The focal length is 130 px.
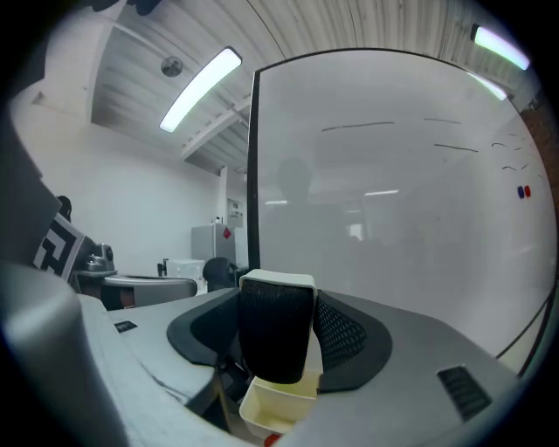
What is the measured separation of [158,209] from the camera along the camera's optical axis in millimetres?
1723

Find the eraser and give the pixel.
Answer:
(275, 336)

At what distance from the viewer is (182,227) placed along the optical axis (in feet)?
6.854

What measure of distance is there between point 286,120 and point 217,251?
6.886 feet

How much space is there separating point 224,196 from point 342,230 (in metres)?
3.028

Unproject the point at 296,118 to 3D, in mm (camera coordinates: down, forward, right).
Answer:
(-197, 210, 33)

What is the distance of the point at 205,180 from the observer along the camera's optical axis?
2.610 m

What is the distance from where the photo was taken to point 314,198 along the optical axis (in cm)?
18.2

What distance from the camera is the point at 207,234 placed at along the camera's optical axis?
6.543 feet

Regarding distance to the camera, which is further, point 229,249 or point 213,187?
point 213,187

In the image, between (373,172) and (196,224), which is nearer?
(373,172)

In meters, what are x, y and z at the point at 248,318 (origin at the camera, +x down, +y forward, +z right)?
(0.067, 0.079, -0.021)

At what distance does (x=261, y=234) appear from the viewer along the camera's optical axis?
0.202 meters

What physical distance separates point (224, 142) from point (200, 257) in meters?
2.184

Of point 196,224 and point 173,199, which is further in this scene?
point 196,224

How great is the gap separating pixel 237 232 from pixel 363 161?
306.7cm

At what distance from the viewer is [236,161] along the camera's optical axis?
2.843 metres

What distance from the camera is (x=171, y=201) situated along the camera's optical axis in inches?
76.16
